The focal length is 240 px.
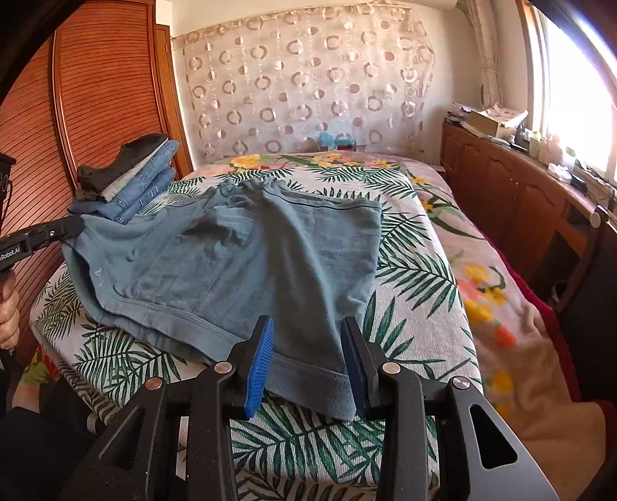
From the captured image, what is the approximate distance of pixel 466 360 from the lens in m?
0.151

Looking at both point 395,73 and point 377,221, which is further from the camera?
point 395,73

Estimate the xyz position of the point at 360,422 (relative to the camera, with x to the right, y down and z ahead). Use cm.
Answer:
(3.6, 9.9, 13.3)

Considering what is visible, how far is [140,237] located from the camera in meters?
0.304

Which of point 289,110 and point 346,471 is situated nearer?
point 346,471

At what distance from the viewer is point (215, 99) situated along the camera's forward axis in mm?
1767

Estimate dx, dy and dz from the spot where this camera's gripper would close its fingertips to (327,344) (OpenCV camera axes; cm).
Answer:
(1.5, 1.8, 4.0)

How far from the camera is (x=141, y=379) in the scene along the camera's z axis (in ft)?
0.546

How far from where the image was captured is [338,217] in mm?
301

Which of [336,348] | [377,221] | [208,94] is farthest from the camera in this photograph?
[208,94]

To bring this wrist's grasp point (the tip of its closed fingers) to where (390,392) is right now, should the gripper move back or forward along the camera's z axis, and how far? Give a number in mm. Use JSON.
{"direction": "back", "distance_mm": 59}

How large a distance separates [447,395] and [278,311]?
0.152 meters

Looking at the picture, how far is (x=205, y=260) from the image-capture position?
0.260 m

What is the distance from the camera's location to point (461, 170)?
151.9cm

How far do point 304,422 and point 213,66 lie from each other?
8.220 ft

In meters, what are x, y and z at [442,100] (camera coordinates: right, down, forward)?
(1.204, -1.460, 1.527)

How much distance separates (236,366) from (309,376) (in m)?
0.089

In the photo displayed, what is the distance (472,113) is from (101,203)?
2.177 metres

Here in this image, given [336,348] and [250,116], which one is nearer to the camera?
[336,348]

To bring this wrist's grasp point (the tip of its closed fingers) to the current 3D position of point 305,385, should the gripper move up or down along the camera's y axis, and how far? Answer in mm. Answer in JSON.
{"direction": "down", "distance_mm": 43}

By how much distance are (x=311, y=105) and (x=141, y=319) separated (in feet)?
6.996

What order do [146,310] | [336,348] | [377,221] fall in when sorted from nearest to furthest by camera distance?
[336,348]
[146,310]
[377,221]

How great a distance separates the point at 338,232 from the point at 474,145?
1729 mm

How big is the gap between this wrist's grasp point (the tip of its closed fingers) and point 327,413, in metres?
0.057

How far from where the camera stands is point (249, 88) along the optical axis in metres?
1.700

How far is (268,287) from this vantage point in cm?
22.0

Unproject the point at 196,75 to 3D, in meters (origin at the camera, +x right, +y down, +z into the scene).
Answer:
(-0.997, -1.769, 1.596)
